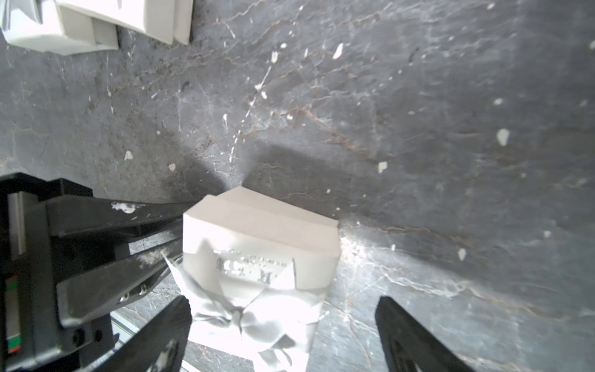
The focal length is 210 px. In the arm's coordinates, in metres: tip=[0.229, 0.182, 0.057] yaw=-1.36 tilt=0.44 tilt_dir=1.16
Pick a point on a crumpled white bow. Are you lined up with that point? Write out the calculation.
Crumpled white bow: at (254, 315)
Going straight down, the gripper lands at: (299, 302)
Gap right in the image: about -0.020 m
Gap up in the image: about -0.009 m
Image right, in the arm's axes = (cos(yaw), sin(yaw)) = (cos(-1.36), sin(-1.36)) = (0.209, -0.978)
Image up, in the arm's axes = (-sin(yaw), cos(yaw)) = (0.978, 0.209)
Move = gap right * image right + gap up * image up = -0.020 * (0.209, -0.978) + (-0.009) * (0.978, 0.209) = (-0.013, 0.018) m
Target = tip + move = (0.229, 0.182) + (-0.013, 0.018) = (0.216, 0.200) m
Length of the move = sqrt((-0.013)^2 + 0.018^2) = 0.022 m
Lined up (within 0.02 m)? 0.022 >= 0.02, so no
